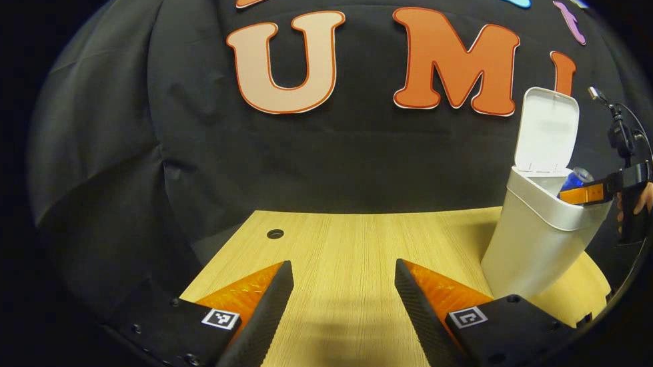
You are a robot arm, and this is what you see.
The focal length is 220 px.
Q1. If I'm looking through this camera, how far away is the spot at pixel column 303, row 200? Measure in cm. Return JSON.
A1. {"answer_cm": 64.6}

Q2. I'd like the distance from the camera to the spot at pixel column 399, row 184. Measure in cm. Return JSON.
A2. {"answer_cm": 57.9}

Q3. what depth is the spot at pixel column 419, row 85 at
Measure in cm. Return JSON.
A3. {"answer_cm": 42.5}

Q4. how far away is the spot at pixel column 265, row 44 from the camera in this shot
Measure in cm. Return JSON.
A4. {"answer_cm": 40.8}

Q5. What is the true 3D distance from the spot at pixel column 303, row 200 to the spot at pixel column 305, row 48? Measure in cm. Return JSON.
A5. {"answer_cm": 48.1}

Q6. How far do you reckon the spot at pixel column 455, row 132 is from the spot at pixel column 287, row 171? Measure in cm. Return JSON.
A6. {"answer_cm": 48.2}

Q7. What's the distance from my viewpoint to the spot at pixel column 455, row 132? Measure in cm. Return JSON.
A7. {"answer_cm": 47.4}

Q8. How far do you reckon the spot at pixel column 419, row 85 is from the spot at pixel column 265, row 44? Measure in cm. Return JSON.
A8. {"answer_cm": 40.0}

